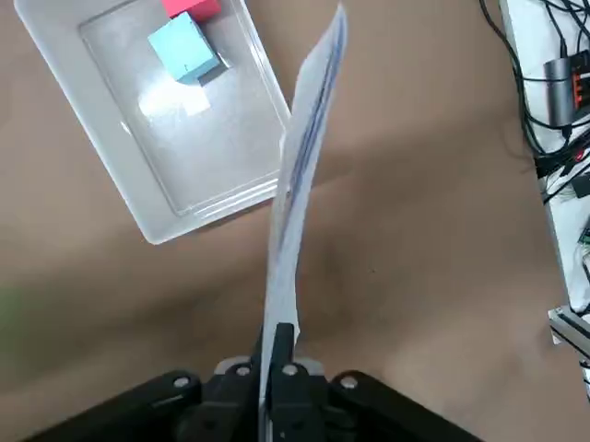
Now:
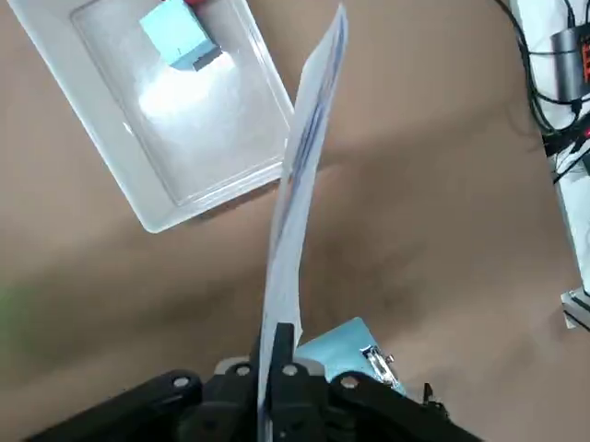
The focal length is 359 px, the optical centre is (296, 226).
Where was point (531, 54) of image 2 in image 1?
[525, 80]
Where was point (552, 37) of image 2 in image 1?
[545, 65]
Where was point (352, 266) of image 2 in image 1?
[347, 278]
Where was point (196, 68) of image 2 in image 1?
[201, 83]
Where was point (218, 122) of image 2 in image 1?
[221, 135]
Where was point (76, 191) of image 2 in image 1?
[77, 198]
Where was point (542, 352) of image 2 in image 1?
[528, 365]
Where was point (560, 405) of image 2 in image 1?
[543, 417]
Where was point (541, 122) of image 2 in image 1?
[533, 145]
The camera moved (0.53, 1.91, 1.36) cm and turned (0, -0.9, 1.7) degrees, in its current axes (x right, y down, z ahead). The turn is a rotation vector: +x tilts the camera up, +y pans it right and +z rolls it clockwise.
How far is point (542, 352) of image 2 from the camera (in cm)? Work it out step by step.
Same point in image 1: (528, 365)
Lens distortion: small
Corrected for the turn = (528, 365) rotated by (0, 0.9, -1.7) degrees = (540, 359)
Parallax in y = 359 - 352 = 7 px, too small to triangulate
Depth by eye ≈ 65.1 cm
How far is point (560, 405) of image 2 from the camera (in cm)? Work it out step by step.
Same point in image 1: (543, 417)
Lens distortion: small
Corrected for the turn = (543, 417) rotated by (0, 0.9, -1.7) degrees = (557, 412)
Parallax in y = 412 - 405 = 7 px, too small to triangulate
Depth by eye ≈ 68.6 cm
